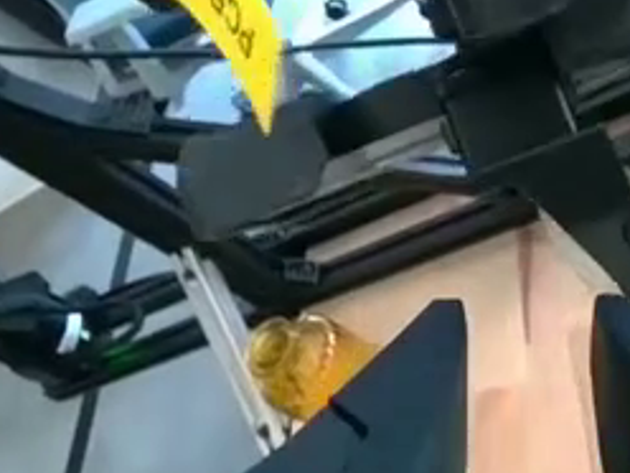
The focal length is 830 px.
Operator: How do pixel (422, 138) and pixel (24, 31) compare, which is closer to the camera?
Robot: I'd say pixel (422, 138).
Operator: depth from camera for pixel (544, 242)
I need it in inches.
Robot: Depth: 20.0 inches.
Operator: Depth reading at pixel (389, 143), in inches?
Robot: Its depth is about 7.1 inches.
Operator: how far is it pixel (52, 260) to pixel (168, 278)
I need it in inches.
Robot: Looks like 86.1 inches.
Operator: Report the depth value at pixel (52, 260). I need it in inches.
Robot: Looks like 111.0 inches.
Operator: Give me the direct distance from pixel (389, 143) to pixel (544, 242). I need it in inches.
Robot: Just about 13.9 inches.
